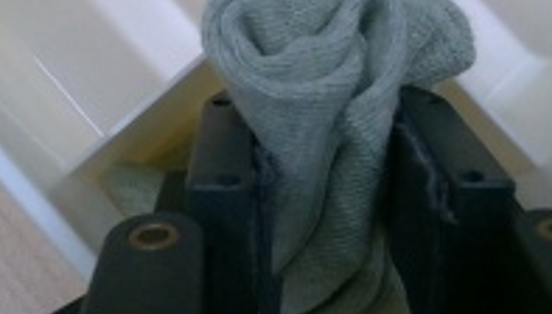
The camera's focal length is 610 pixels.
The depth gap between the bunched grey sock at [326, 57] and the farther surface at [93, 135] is 7.0 centimeters.
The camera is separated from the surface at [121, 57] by 15.4 centimeters.
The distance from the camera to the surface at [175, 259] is 6.3 centimeters.
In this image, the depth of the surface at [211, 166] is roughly 7.6 centimeters.
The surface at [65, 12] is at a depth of 15.3 centimeters.
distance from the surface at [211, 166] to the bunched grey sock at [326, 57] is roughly 2.1 centimeters
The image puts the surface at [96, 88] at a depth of 15.2 centimeters.
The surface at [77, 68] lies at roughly 15.2 centimeters from the camera.
